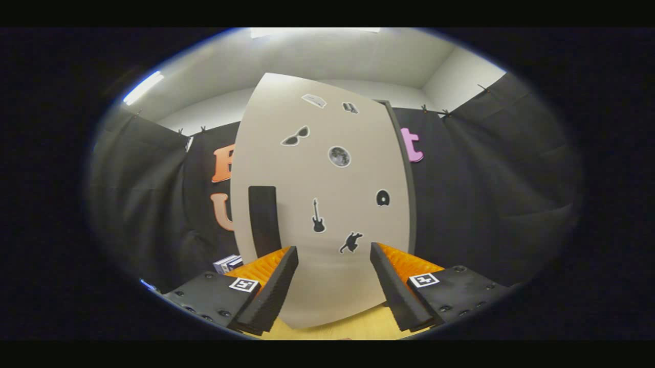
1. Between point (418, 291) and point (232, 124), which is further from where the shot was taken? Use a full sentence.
Of point (232, 124) and point (418, 291), the one farther from the camera is point (232, 124).
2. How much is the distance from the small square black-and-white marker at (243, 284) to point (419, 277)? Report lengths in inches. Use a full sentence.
Measured in 3D, the distance from the small square black-and-white marker at (243, 284) to point (419, 277) is 4.4 inches.
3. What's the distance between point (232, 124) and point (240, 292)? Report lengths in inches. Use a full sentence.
The Euclidean distance from point (232, 124) to point (240, 292) measures 49.8 inches.
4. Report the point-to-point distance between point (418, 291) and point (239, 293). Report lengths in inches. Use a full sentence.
As the crow flies, point (418, 291) to point (239, 293) is 4.1 inches.
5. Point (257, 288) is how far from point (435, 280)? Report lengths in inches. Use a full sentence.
The real-world distance between point (435, 280) and point (257, 288) is approximately 4.5 inches.
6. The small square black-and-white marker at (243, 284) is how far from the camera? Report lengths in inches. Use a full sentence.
As far as I can tell, the small square black-and-white marker at (243, 284) is 2.8 inches from the camera.
